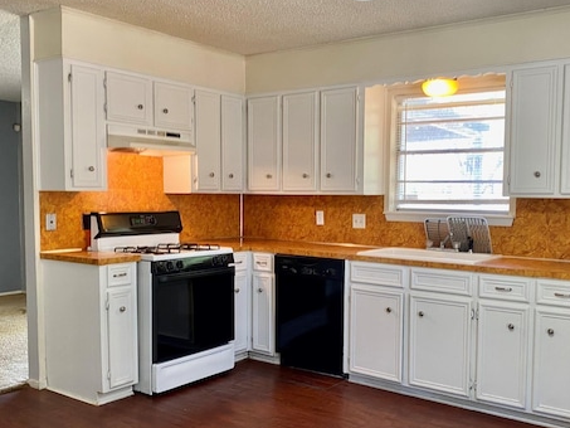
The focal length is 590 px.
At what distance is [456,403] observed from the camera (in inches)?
144

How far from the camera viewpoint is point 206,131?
466 cm

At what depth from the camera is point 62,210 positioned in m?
4.00

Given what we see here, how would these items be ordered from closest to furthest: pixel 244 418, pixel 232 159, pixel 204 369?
pixel 244 418, pixel 204 369, pixel 232 159

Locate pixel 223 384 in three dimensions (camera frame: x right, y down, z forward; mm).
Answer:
(-422, 1167, 3997)

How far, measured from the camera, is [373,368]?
394 cm

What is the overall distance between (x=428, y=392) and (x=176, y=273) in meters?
1.79

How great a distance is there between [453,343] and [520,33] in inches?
77.9

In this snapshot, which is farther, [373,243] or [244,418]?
[373,243]

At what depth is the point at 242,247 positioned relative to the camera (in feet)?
14.8

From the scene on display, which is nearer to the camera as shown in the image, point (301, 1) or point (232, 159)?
point (301, 1)

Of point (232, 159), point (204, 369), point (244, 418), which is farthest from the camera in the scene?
point (232, 159)

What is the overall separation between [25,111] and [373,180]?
2.48 metres

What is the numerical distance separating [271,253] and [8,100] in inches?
179

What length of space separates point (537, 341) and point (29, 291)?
319cm

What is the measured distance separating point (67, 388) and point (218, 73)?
2.64 metres

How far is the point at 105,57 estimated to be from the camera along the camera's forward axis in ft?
12.8

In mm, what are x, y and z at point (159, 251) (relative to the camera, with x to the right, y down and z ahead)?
(-860, 254, 3997)

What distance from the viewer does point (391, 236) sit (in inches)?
178

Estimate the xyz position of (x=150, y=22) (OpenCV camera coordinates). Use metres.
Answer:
(-0.91, -1.30, 3.98)

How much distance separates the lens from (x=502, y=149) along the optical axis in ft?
13.6

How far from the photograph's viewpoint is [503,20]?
3811 mm
